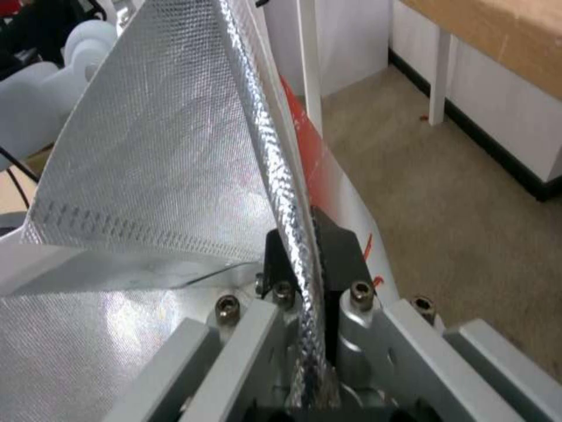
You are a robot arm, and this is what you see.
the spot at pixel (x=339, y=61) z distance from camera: 1.44 m
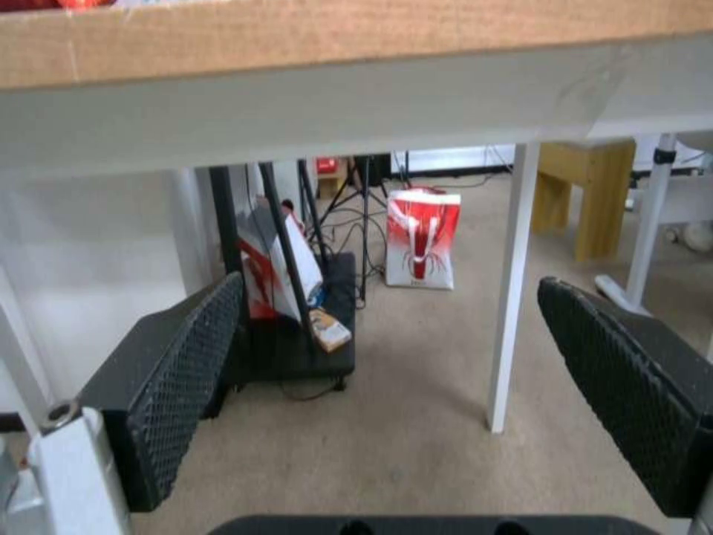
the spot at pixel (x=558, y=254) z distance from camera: 1.71 m
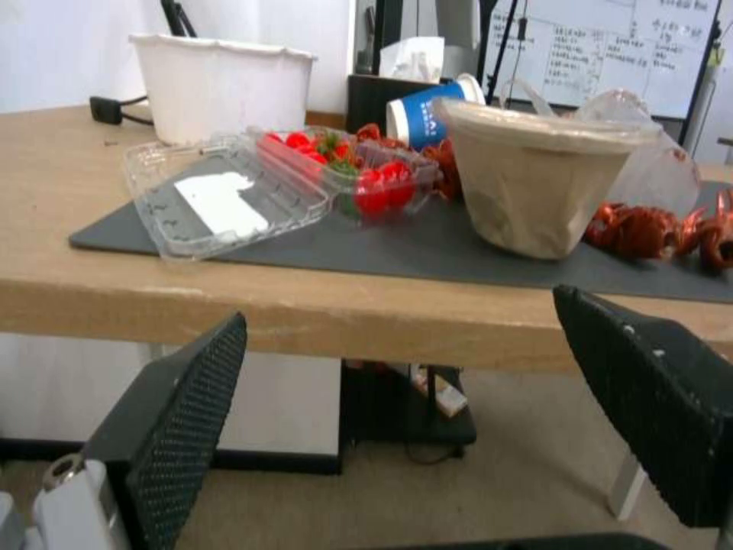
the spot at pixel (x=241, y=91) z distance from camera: 0.40 m
